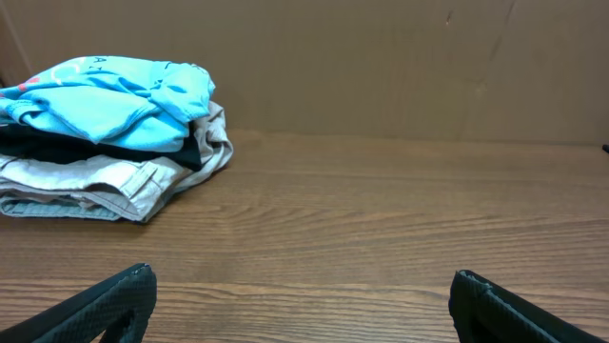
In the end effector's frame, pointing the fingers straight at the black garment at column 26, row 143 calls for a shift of 11.5 inches left and 1.6 inches down.
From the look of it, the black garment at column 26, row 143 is 12.5 inches from the camera.
